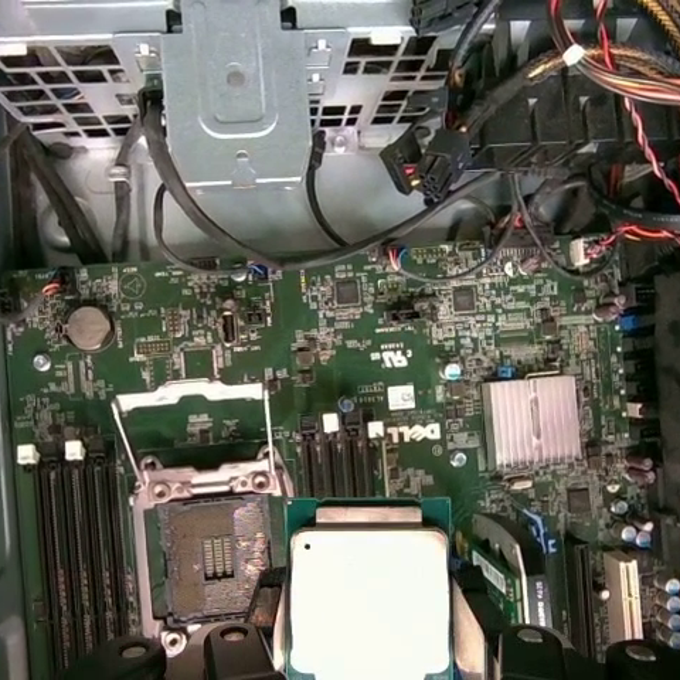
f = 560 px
[request] Would pulling the finned heatsink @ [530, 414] to the left bring it closer to the centre of the photo?
[reply] Yes
[request] Suppose two grippers wait at opposite side edges of the image. Which one, left or right, has the longer reach to the finned heatsink?
[reply] Left
